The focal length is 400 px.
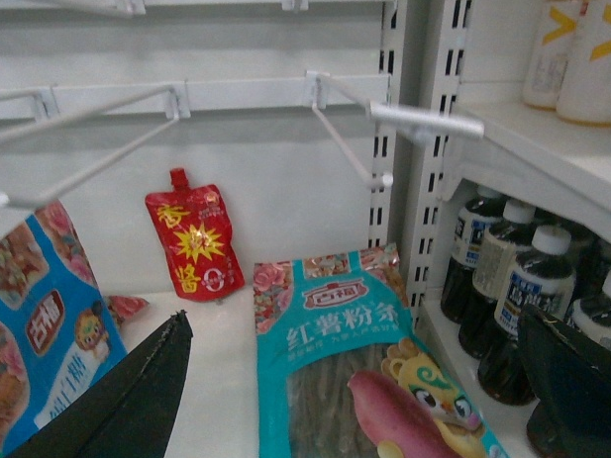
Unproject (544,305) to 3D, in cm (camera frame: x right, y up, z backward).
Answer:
(24.1, -7.7, -39.0)

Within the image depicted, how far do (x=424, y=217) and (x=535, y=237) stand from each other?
6.73 inches

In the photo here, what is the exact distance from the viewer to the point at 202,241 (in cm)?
50.5

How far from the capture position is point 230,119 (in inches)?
17.87

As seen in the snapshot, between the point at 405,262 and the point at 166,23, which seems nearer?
the point at 166,23

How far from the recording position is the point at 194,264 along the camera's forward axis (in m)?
0.510

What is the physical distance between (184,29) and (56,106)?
155mm

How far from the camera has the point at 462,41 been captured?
1.459 feet

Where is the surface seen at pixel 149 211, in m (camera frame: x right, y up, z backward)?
(-0.194, 0.022, -0.499)

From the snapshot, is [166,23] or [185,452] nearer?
[185,452]

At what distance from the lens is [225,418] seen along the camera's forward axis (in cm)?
36.4

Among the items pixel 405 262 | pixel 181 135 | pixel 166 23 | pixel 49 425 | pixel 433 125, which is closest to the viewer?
pixel 49 425

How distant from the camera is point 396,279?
478 mm

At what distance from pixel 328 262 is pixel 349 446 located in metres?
0.253

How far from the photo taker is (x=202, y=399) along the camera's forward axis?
38.3 cm

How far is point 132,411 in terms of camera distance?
0.235ft

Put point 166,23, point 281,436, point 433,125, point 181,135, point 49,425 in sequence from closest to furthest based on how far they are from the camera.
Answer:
1. point 49,425
2. point 433,125
3. point 281,436
4. point 166,23
5. point 181,135

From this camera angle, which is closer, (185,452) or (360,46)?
(185,452)

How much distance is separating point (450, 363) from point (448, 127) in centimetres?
41.7

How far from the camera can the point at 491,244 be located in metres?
0.441

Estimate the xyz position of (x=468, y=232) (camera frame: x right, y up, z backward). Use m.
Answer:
(0.207, -0.005, -0.498)

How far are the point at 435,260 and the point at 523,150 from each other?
27.8 cm

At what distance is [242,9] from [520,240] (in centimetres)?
37.6
